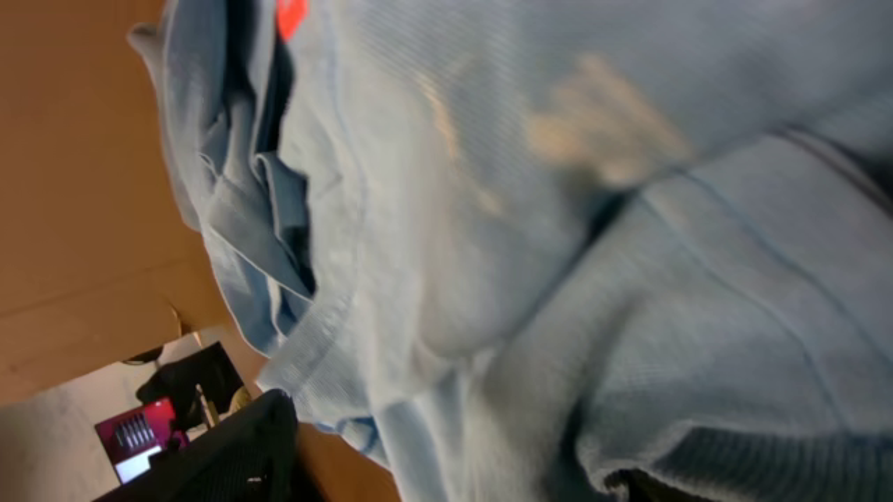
My camera shows the cloth at 687,137; should I move up or down in this frame to point straight at it? Reply in plain English. Answer: In the camera picture, the vertical way to aim at the cloth at 687,137 is up.
Give me the range from the camera to the cloth at 687,137. [centimetres] Reply in plain English. Answer: From the viewpoint of this photo, the cloth at 687,137 is 6.7 centimeters away.
Estimate how far the cloth at 687,137 sits to the left or right of the gripper tips. [centimetres] Reply in plain English. Answer: The lateral move that lines the hand up with the cloth at 687,137 is 3.7 centimeters to the right.
